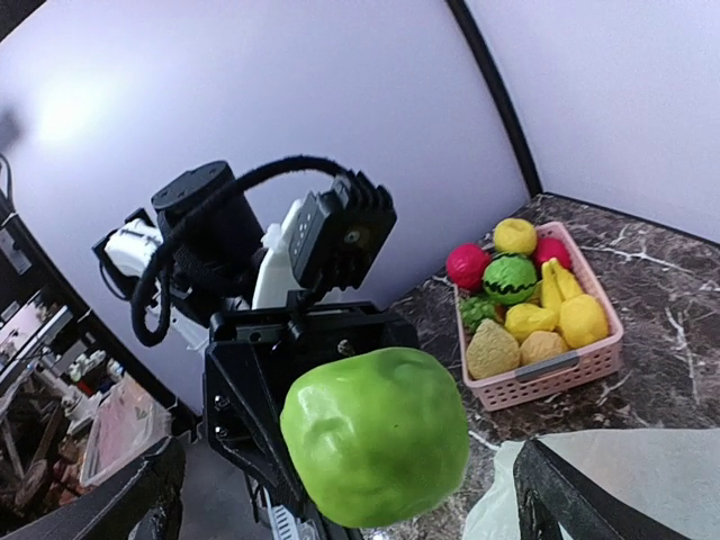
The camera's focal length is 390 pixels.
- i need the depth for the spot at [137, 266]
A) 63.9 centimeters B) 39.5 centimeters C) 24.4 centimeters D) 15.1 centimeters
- B) 39.5 centimeters
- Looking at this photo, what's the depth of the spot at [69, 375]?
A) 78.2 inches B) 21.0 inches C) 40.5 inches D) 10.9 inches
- C) 40.5 inches
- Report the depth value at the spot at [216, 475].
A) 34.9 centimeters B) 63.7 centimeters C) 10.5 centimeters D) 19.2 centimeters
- B) 63.7 centimeters
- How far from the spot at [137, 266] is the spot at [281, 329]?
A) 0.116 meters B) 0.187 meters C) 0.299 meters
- C) 0.299 meters
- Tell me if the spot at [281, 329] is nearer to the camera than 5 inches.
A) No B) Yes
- A) No
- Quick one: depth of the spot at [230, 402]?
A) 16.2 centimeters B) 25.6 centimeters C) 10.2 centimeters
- A) 16.2 centimeters
